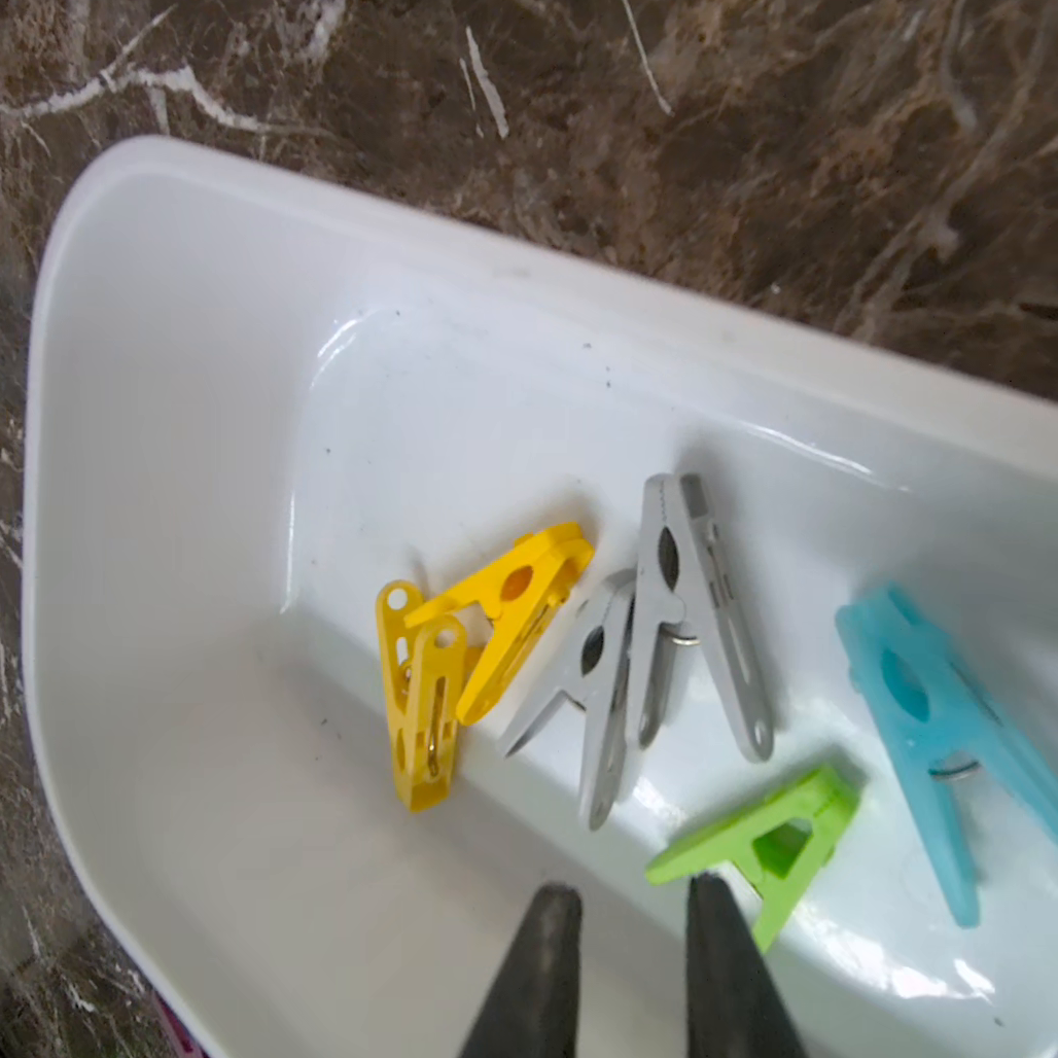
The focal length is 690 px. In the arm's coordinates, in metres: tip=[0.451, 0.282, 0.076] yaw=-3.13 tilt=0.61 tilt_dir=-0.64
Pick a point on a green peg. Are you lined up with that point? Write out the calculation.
Green peg: pixel (779, 841)
Where the gripper would land if lowered vertically: (761, 766)
Offset right in the image ≈ 0.005 m
Offset up in the image ≈ -0.013 m
Image right, in the arm's axes = (cos(yaw), sin(yaw)) = (cos(-3.13), sin(-3.13)) = (-1.000, -0.012)
Image up, in the arm's axes = (-sin(yaw), cos(yaw)) = (0.012, -1.000)
Move = offset right · image right + offset up · image up = 0.005 · (-1.000, -0.012) + (-0.013) · (0.012, -1.000) = (-0.005, 0.013) m
Goal = tip + move = (0.451, 0.282) + (-0.005, 0.013) = (0.446, 0.295) m
Distance to move = √((-0.005)² + 0.013²) = 0.014 m
Lined up (within 0.02 m)? 0.014 < 0.02, so yes
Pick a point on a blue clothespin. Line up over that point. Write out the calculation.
Blue clothespin: pixel (944, 729)
Where the gripper would land if lowered vertically: (761, 766)
Offset right in the image ≈ 0.034 m
Offset up in the image ≈ 0.018 m
Image right, in the arm's axes = (cos(yaw), sin(yaw)) = (cos(-3.13), sin(-3.13)) = (-1.000, -0.012)
Image up, in the arm's axes = (-sin(yaw), cos(yaw)) = (0.012, -1.000)
Move = offset right · image right + offset up · image up = 0.034 · (-1.000, -0.012) + 0.018 · (0.012, -1.000) = (-0.034, -0.018) m
Goal = tip + move = (0.451, 0.282) + (-0.034, -0.018) = (0.417, 0.264) m
Distance to move = √((-0.034)² + (-0.018)²) = 0.038 m
Already lined up (within 0.02 m)? 0.038 ≥ 0.02, so no
